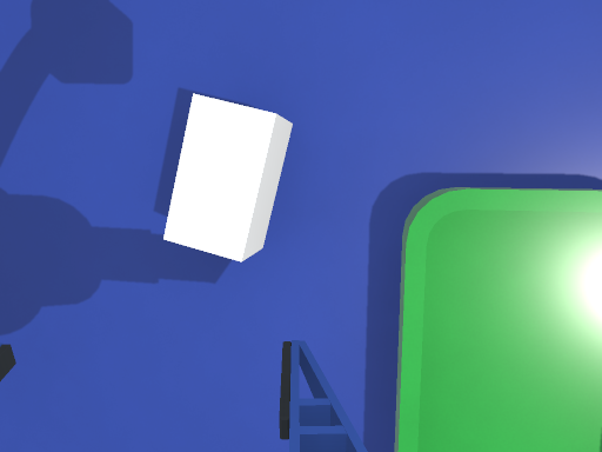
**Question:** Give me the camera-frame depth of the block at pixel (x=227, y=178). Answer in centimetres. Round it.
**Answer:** 15

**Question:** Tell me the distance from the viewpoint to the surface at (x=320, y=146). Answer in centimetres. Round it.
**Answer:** 17

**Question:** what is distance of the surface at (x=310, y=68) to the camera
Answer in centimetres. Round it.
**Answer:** 17

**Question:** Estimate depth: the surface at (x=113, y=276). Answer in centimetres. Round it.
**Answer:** 19

